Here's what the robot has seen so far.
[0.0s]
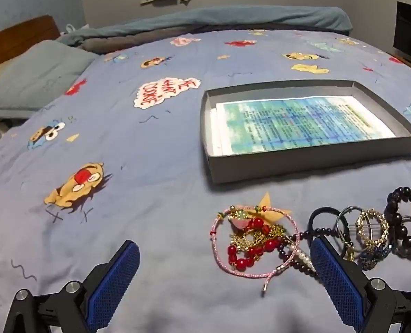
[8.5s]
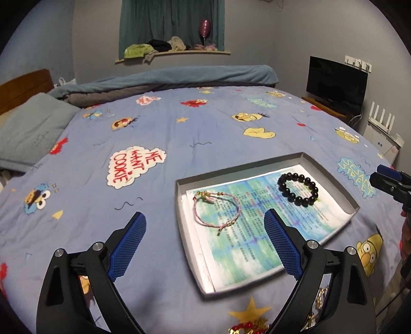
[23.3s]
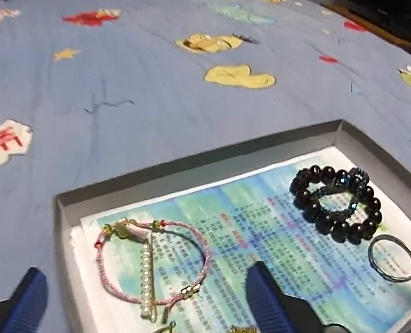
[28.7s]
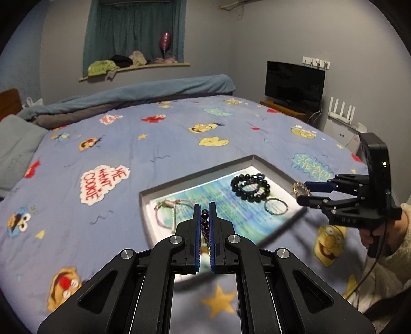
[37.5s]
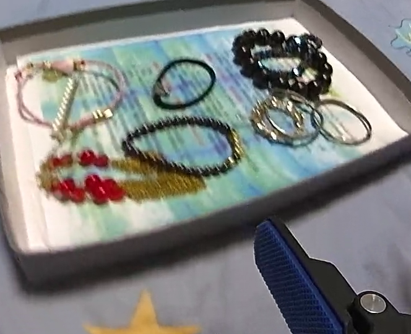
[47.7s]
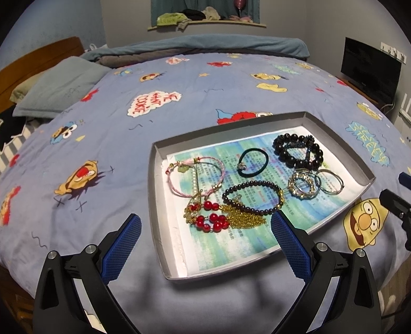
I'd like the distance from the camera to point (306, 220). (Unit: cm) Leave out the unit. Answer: 15.8
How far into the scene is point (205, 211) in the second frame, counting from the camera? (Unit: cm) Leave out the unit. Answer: 25.1
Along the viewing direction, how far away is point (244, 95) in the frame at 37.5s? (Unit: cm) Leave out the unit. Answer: 28.3
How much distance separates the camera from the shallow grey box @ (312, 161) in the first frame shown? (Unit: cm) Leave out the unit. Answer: 20.4
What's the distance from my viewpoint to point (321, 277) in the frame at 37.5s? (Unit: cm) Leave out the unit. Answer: 9.2
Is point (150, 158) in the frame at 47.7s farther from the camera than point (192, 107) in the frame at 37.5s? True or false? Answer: False.
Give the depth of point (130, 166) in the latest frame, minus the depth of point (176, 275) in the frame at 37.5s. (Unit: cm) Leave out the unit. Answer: 6.1
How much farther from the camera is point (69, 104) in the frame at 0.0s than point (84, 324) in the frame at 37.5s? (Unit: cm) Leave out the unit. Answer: 34.2
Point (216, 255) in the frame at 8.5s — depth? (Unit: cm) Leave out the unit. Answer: 19.0
